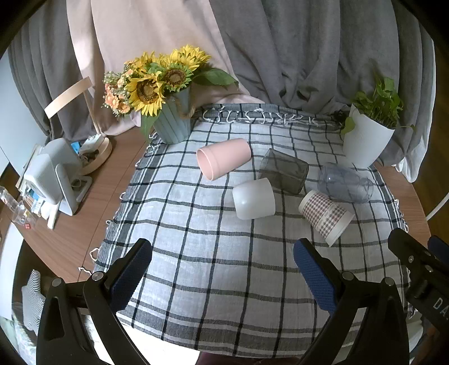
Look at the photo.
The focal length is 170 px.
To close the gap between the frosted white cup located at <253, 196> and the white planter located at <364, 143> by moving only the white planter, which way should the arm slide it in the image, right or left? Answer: left
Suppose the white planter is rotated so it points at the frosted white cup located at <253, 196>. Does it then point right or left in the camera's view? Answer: left
